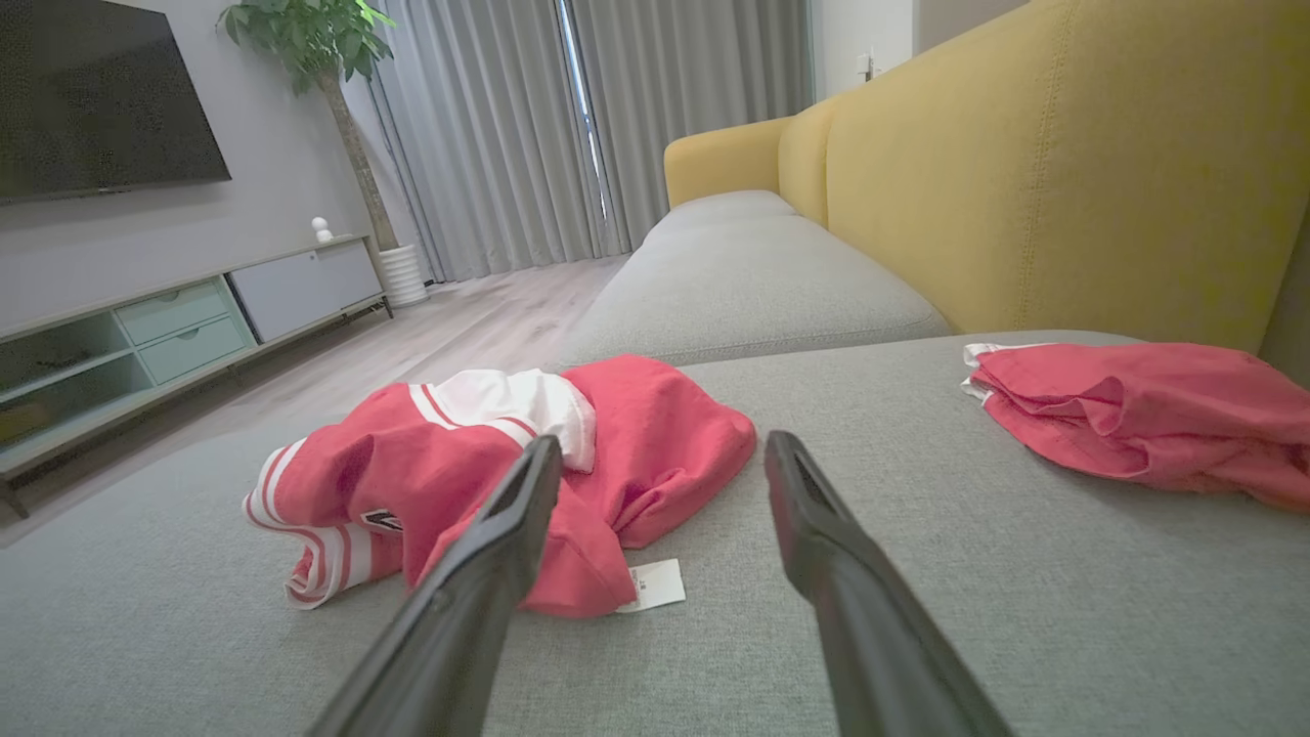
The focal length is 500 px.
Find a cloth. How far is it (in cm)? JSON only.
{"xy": [370, 489], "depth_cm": 23.3}
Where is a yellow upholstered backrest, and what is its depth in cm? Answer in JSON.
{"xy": [1071, 160], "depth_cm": 48.8}
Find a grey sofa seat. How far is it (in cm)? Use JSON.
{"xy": [743, 285], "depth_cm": 77.9}
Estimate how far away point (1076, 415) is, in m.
0.263
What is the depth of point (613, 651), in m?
0.216
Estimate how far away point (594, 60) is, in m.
3.239
